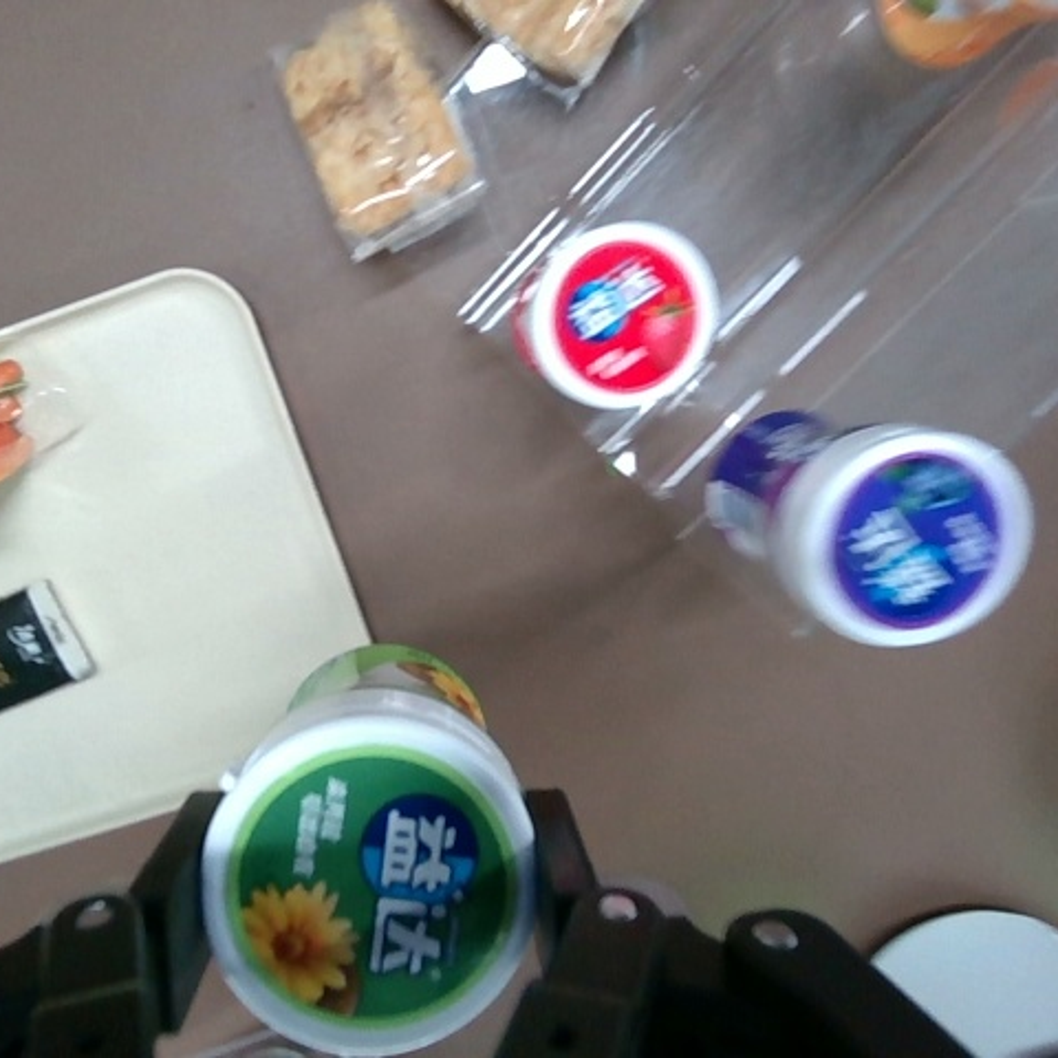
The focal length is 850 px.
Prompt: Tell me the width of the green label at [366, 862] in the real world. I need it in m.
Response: 0.044 m.

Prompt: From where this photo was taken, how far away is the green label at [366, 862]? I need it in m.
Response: 0.133 m.

